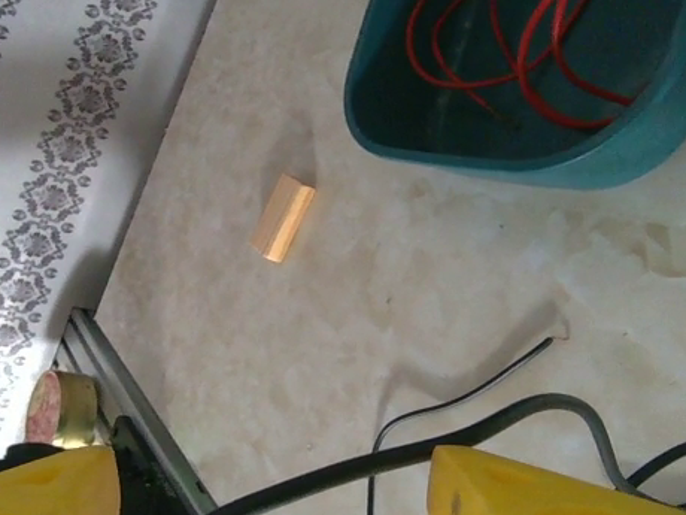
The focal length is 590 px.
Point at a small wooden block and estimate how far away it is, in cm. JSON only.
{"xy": [285, 211], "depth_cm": 42.2}
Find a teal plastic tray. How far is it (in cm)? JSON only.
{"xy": [636, 39], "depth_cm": 26.6}
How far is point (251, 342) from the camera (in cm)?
44.0
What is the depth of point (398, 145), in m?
0.318
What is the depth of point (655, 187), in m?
0.249
